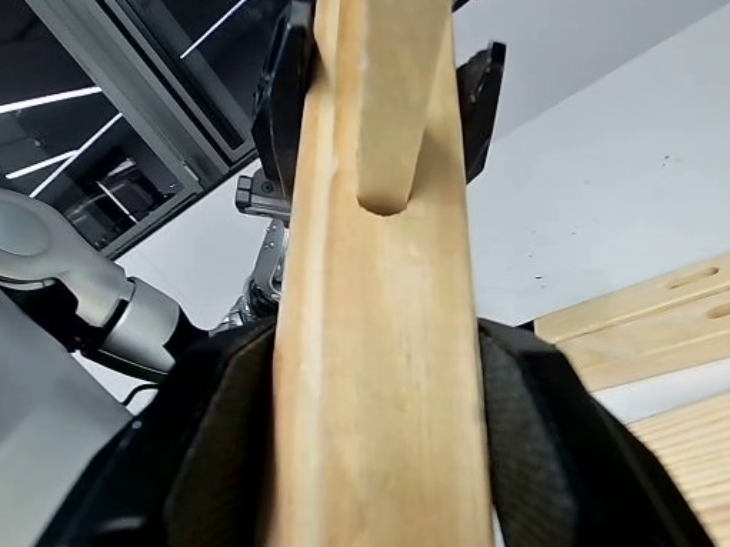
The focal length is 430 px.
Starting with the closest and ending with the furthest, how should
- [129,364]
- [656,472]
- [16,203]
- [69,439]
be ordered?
[656,472]
[69,439]
[16,203]
[129,364]

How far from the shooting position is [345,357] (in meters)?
0.078

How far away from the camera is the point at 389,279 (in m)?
0.086

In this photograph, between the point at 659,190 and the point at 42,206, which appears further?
the point at 659,190

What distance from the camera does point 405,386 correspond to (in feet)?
0.249

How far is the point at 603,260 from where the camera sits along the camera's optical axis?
365mm

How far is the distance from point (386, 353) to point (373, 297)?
0.012 metres

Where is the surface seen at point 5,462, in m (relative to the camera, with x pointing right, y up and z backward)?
(-0.144, -0.076, -0.174)

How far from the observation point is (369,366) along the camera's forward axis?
77mm

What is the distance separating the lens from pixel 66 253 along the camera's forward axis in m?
0.298

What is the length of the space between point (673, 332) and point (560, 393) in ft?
0.814

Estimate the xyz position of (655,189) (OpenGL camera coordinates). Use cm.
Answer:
(27.3, 7.9, -40.3)

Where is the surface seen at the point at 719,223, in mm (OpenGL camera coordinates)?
(269, 38, -321)

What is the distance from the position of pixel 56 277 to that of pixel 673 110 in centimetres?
62.5

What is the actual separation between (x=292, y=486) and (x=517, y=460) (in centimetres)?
3.6

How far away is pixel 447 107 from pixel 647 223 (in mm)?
345

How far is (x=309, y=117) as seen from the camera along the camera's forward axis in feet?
0.364

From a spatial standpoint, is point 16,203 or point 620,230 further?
point 620,230

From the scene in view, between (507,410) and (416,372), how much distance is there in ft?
0.056

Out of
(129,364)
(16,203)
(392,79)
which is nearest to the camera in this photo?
(392,79)

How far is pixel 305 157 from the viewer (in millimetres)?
106

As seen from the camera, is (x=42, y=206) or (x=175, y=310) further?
(x=175, y=310)

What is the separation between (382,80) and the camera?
0.245 ft
